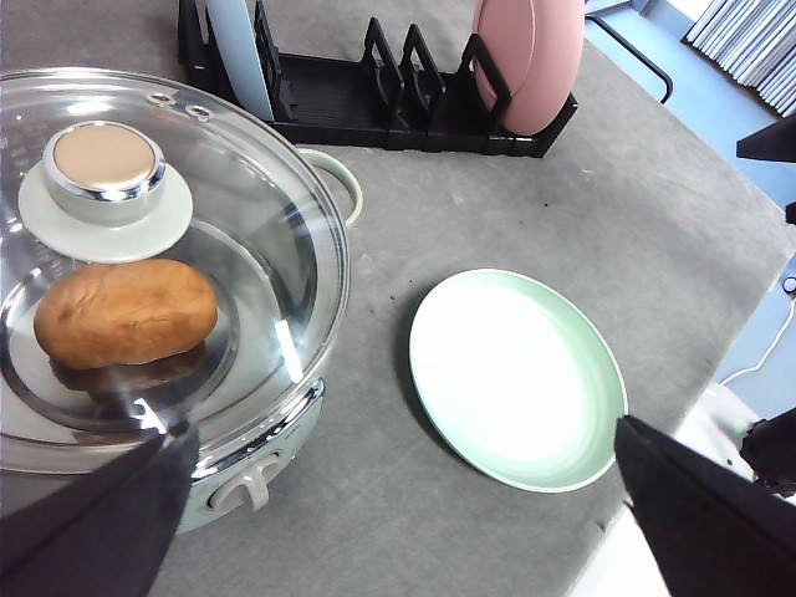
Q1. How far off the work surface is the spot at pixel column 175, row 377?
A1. 1.4 inches

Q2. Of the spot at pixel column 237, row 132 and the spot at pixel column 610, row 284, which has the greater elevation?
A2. The spot at pixel column 237, row 132

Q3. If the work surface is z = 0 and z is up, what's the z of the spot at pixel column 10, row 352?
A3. 1.7 inches

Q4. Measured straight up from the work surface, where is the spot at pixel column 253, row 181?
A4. 4.6 inches

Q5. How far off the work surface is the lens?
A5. 15.6 inches

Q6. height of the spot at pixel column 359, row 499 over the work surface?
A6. 0.0 inches

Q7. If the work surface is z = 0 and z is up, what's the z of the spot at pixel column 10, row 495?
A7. 4.4 inches

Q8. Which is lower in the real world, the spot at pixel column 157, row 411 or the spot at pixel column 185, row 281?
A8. The spot at pixel column 157, row 411

